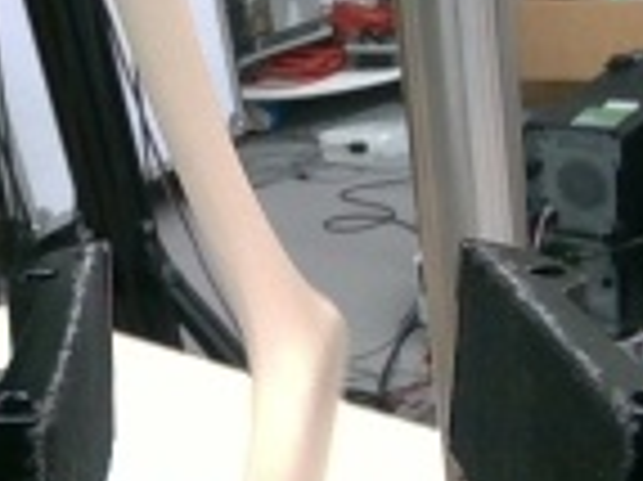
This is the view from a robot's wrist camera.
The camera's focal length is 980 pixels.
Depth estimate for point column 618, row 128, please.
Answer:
150.6 cm
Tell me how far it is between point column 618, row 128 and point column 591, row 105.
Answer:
11.9 cm
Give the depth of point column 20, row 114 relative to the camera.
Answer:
154.1 cm
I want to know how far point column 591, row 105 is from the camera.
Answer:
161.5 cm
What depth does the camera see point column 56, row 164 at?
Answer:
162.3 cm
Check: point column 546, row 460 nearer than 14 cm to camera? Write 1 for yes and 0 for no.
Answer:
1
